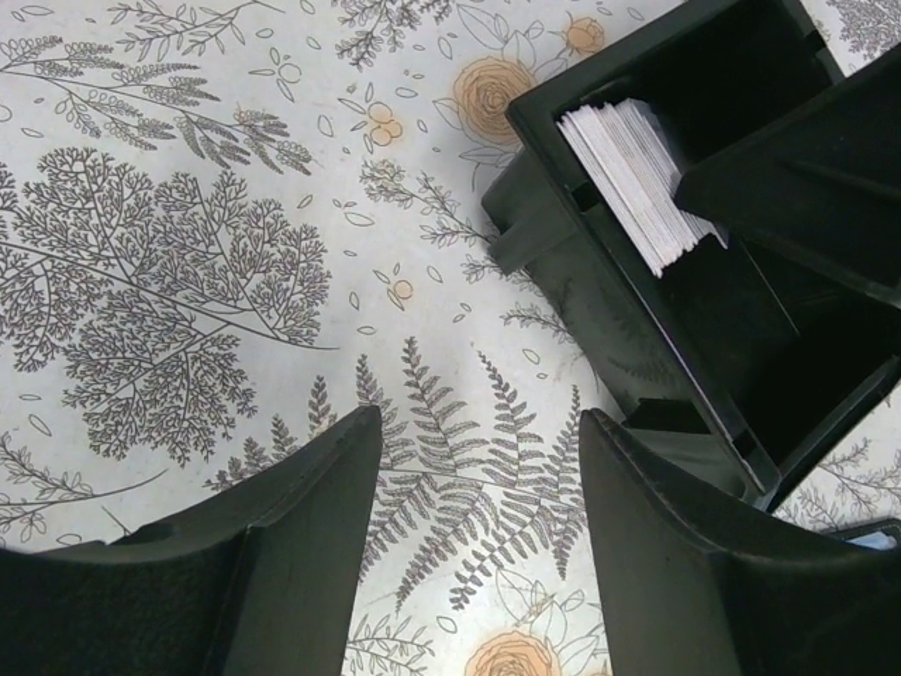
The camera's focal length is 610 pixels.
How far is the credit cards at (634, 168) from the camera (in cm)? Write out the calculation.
Real size ≈ 5.3 cm
Edge pixels: (598, 107), (683, 251)
Size in the image = √((683 − 598)² + (251 − 107)²) = 167 px
Distance = focal length × real size / size in the image = 610 × 5.3 / 167 = 19.4 cm
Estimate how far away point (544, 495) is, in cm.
24.6
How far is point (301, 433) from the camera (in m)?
0.221
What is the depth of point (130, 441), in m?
0.205
